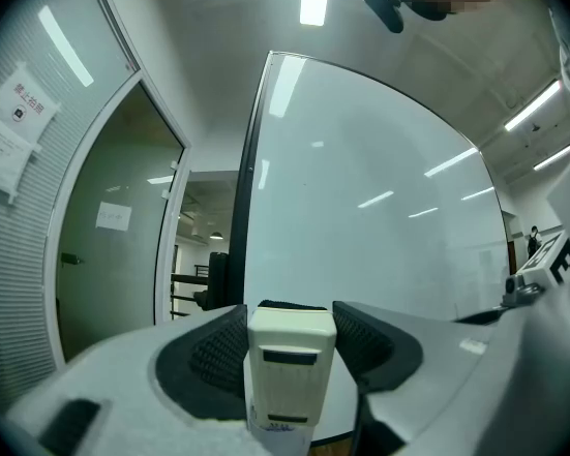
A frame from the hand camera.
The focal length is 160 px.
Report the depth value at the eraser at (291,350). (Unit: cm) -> 6 centimetres
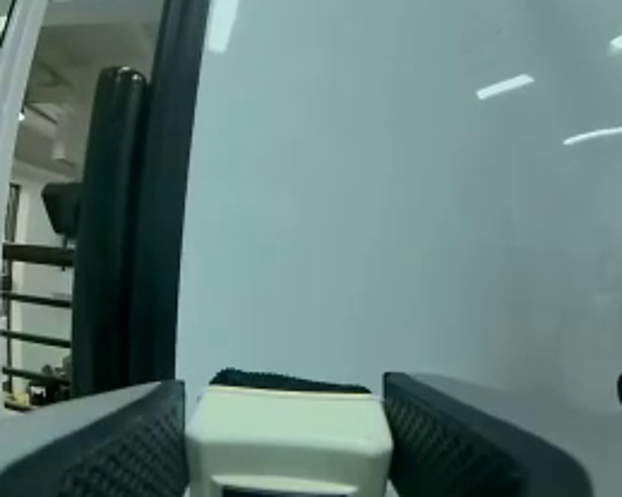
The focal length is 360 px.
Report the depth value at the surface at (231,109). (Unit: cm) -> 14 centimetres
